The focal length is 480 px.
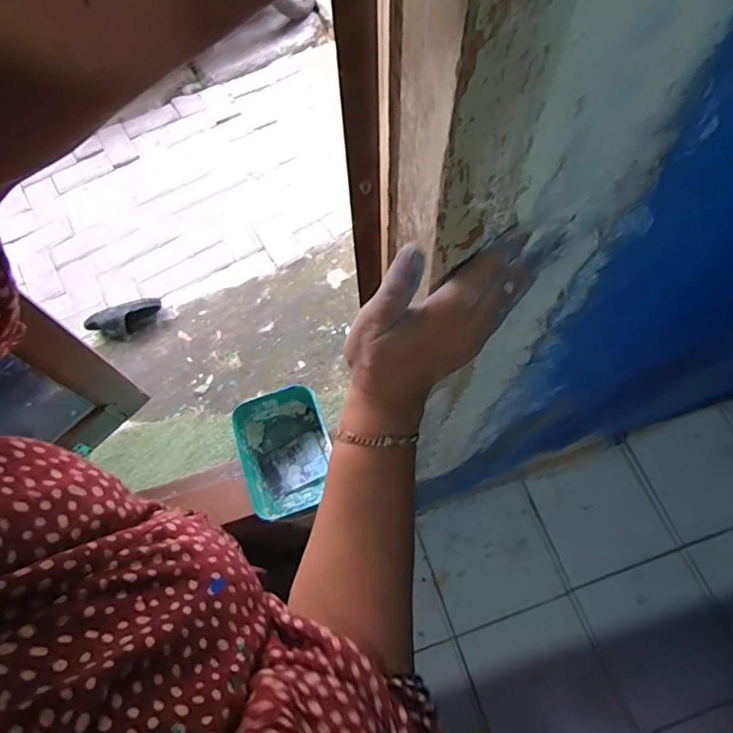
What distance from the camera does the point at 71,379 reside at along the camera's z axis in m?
0.758

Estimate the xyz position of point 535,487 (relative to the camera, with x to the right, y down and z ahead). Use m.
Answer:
(0.444, 0.318, 1.268)

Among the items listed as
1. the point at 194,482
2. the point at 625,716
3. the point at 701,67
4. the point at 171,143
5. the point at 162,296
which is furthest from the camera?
the point at 171,143

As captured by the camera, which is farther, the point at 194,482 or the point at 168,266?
the point at 168,266

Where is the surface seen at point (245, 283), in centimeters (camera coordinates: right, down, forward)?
(-40.2, -27.7, 160.3)

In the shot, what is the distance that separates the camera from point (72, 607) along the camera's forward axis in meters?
0.239

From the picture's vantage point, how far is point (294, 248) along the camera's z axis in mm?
1646

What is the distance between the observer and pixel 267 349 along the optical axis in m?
1.492

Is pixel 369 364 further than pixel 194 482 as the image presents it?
No

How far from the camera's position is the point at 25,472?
280 mm

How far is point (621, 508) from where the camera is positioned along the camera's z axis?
1250 mm

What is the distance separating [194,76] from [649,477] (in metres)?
2.322

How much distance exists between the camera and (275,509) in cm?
77.8

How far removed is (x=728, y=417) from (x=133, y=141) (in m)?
2.293

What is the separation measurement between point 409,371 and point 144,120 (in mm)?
2184

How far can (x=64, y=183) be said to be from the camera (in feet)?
6.086

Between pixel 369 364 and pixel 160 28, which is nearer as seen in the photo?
pixel 160 28

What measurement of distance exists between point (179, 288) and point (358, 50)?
4.816 feet

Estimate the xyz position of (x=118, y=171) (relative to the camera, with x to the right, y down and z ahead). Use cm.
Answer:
(-96.2, -75.7, 187.0)

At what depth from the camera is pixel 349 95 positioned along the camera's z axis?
1.041 feet

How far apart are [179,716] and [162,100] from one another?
93.12 inches

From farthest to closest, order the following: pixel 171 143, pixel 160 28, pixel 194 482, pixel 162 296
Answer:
pixel 171 143
pixel 162 296
pixel 194 482
pixel 160 28

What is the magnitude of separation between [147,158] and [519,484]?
1.807 m
